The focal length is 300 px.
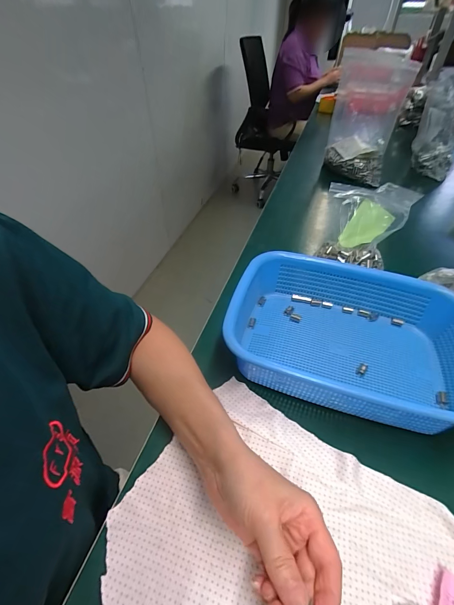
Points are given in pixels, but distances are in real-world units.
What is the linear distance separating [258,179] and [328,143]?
1872 mm

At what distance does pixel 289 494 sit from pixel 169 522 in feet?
0.393

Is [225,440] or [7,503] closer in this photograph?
[7,503]

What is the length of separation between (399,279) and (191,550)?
395 mm

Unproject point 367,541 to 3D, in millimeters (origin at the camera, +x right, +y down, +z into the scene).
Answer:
(123, 208, 264)

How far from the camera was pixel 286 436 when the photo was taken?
1.061 feet

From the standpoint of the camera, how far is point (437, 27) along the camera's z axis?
127.7 centimetres

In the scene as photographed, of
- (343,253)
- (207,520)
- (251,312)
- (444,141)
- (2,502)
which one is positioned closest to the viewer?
(2,502)

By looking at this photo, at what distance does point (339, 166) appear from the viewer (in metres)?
0.824

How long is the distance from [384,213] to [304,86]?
1787 millimetres

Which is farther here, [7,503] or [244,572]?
[244,572]

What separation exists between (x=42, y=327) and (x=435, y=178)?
1.044 meters

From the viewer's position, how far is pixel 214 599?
236mm

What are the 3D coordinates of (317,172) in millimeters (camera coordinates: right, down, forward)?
(258, -373, 869)

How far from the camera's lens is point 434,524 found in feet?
0.899

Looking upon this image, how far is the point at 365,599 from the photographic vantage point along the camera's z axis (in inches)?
9.40

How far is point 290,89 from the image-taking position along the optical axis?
1904 millimetres

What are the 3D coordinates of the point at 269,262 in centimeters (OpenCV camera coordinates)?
(6.2, -5.9, 44.4)

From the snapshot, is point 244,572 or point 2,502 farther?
point 244,572

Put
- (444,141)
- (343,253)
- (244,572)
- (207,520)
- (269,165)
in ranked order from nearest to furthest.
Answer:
(244,572) → (207,520) → (343,253) → (444,141) → (269,165)

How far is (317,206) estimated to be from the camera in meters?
0.711

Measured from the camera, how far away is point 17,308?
20.7 centimetres

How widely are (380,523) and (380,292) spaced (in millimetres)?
283
